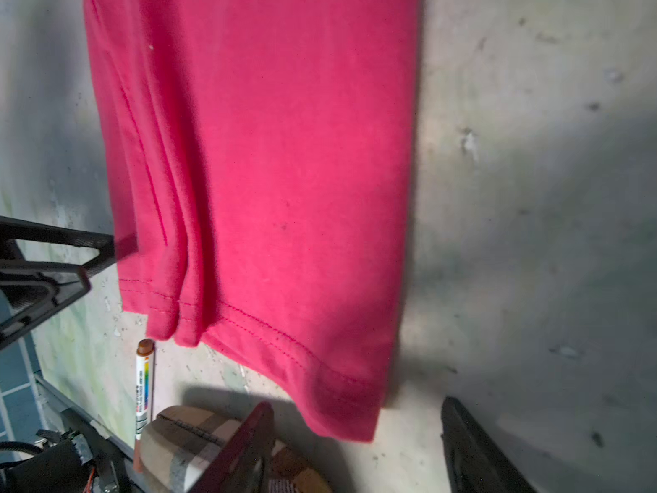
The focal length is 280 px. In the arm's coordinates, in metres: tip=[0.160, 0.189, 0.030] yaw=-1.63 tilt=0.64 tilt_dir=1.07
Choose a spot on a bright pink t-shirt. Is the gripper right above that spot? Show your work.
Bright pink t-shirt: pixel (255, 87)
Going straight down, the gripper lands at: (368, 392)
Gap right in the picture ≈ -0.046 m
Gap up in the picture ≈ 0.102 m
Picture right, in the arm's axes = (cos(yaw), sin(yaw)) = (cos(-1.63), sin(-1.63)) = (-0.059, -0.998)
Picture up, in the arm's axes = (-sin(yaw), cos(yaw)) = (0.998, -0.059)
Move = gap right × picture right + gap up × picture up = -0.046 × (-0.059, -0.998) + 0.102 × (0.998, -0.059) = (0.105, 0.040) m
Target = tip + move = (0.160, 0.189) + (0.105, 0.040) = (0.265, 0.229) m
Distance to move = √(0.105² + 0.040²) = 0.112 m
Lined up (within 0.02 m)? 0.112 ≥ 0.02, so no
